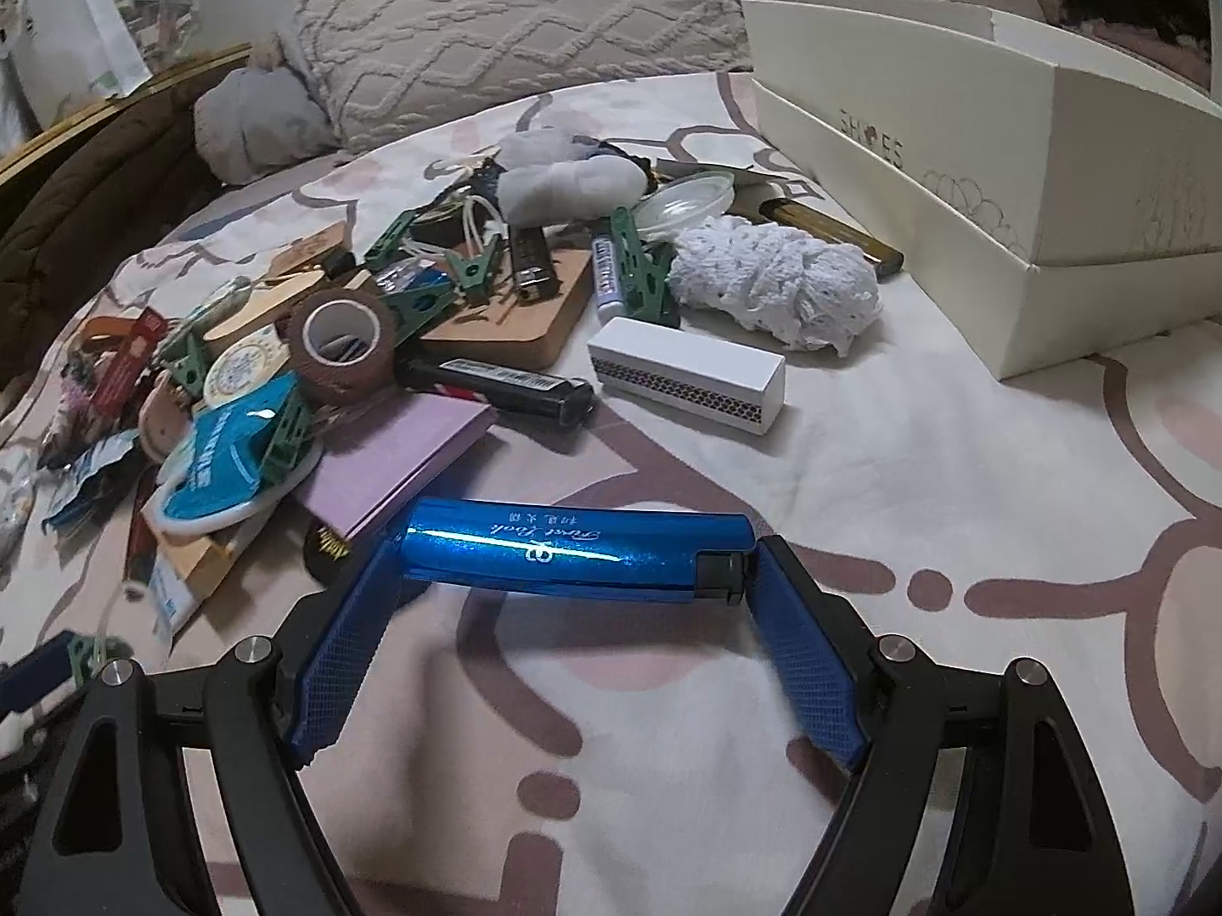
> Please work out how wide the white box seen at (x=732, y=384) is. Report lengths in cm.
approx. 2.4 cm
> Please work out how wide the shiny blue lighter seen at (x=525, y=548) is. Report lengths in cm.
approx. 1.9 cm
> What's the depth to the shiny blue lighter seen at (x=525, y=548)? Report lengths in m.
approx. 0.110 m
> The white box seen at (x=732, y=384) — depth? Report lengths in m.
approx. 0.149 m
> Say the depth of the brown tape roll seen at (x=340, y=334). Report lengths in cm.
approx. 18.2 cm
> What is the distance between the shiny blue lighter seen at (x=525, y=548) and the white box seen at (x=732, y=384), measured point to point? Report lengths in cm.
approx. 7.9 cm
